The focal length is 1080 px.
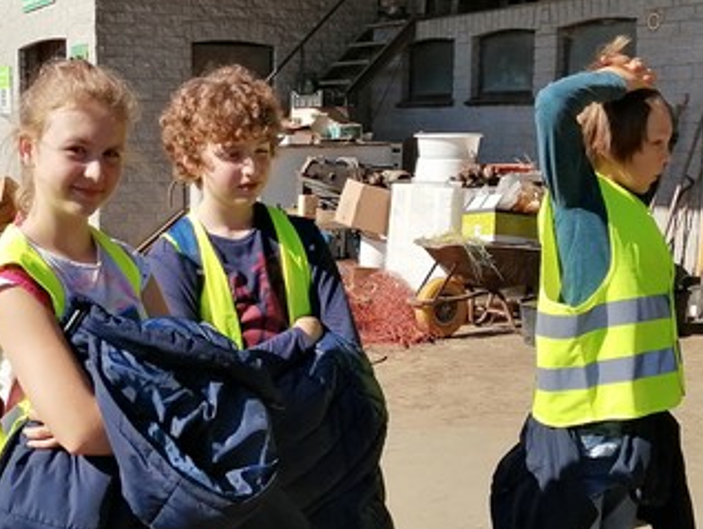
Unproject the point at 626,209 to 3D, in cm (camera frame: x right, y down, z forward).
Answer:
(65, -13, 266)

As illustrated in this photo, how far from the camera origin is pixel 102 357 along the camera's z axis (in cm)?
164

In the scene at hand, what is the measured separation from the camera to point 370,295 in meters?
8.85

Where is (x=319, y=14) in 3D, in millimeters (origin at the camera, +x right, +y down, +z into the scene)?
(-408, -3069, 13476)

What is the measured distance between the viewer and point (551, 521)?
2.57 meters

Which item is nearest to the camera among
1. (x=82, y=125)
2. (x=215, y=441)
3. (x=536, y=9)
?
(x=215, y=441)

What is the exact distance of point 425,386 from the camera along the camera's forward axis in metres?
6.88

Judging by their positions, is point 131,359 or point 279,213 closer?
point 131,359

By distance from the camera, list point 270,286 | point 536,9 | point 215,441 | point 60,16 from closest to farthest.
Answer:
1. point 215,441
2. point 270,286
3. point 536,9
4. point 60,16

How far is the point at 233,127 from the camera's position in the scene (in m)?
2.50

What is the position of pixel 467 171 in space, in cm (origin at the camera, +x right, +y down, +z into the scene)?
(100, -80, 958)

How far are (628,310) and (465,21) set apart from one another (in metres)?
10.1

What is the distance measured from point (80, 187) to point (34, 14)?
1337 centimetres

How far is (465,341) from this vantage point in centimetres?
828

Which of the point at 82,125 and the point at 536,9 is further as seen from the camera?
the point at 536,9

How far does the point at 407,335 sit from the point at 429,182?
1.75 m

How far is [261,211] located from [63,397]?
3.58ft

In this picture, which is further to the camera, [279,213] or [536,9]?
[536,9]

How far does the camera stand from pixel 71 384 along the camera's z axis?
5.45 ft

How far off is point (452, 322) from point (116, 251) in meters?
6.36

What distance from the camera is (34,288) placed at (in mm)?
1779

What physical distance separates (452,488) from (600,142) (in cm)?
257

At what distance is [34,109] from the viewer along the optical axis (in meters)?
2.01
